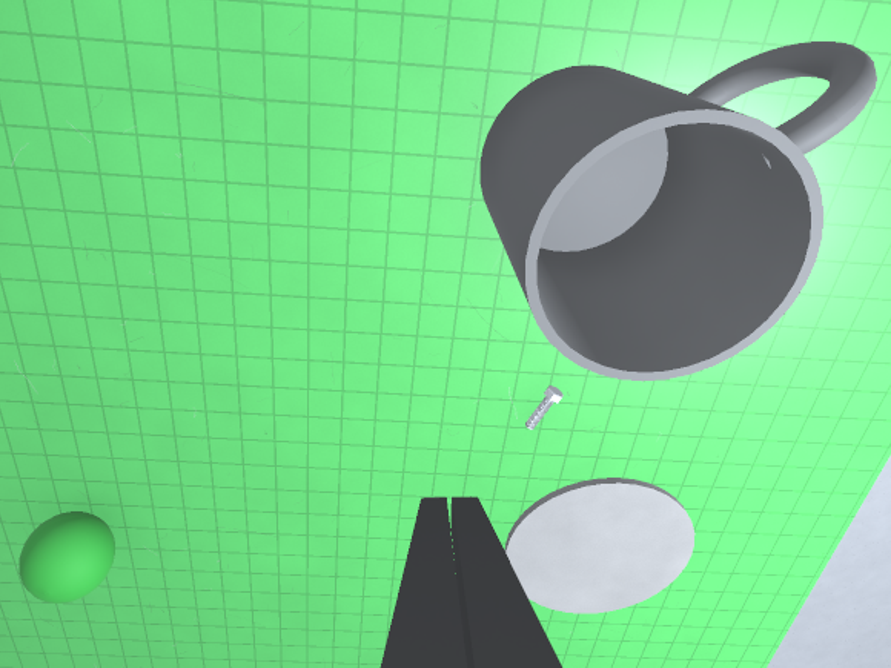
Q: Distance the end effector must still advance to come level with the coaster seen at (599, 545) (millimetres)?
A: 146 millimetres.
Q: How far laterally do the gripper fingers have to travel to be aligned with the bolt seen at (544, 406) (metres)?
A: About 0.061 metres to the right.
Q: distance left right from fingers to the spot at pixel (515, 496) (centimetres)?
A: Roughly 5.4 centimetres to the right.
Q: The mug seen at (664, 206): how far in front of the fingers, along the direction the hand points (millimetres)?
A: It's 135 millimetres.
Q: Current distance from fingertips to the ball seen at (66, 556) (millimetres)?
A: It measures 254 millimetres.
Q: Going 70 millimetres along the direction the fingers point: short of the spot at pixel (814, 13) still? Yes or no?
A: yes
